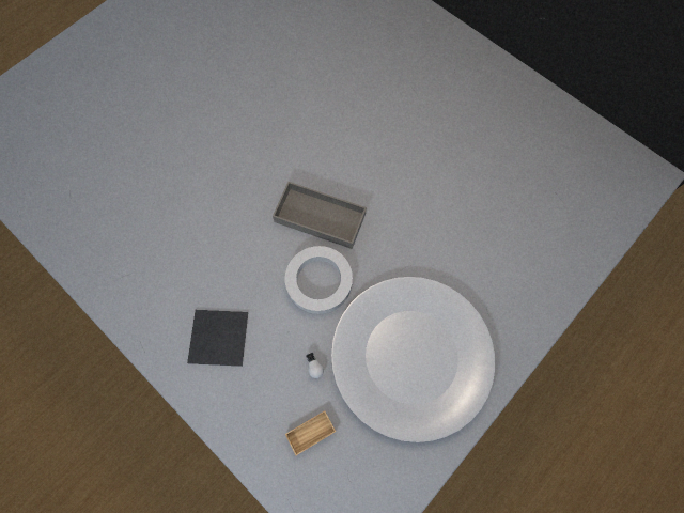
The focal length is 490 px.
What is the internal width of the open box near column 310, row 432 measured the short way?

3 cm

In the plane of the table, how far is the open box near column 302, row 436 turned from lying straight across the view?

30 degrees

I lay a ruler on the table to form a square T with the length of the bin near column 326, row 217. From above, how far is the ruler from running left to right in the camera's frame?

70 degrees

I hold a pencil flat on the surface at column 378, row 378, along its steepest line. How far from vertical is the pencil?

89 degrees

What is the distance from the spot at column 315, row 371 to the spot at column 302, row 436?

10 cm

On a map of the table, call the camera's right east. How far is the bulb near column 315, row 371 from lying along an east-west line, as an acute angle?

66 degrees

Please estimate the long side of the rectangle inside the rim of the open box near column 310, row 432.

7 cm

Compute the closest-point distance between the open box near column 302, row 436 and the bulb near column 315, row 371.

5 cm

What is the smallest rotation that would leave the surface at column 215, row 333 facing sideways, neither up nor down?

90 degrees

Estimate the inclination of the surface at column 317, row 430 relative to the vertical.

90 degrees

